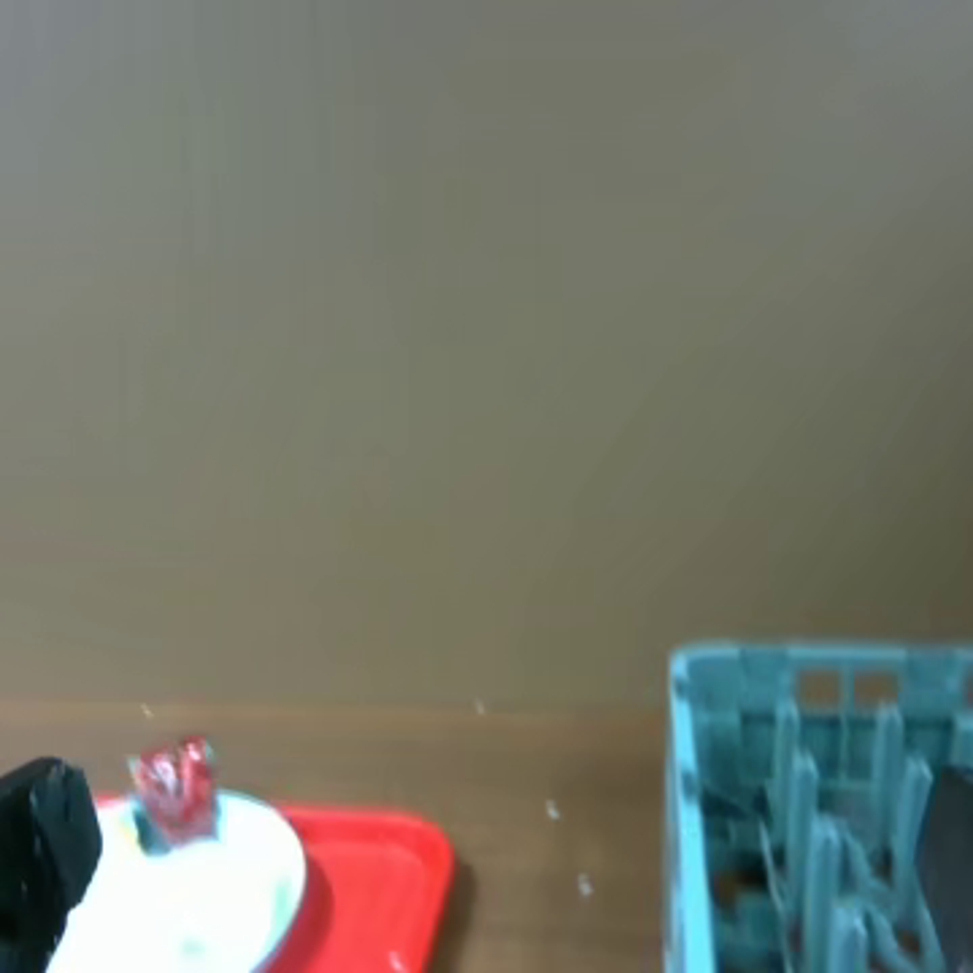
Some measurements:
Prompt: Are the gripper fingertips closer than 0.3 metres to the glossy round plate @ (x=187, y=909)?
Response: No

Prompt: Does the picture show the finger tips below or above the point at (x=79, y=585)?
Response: Below

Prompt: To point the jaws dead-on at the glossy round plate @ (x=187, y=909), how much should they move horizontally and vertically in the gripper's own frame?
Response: Left 0.166 metres, down 0.324 metres

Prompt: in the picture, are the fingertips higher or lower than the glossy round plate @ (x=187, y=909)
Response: Higher

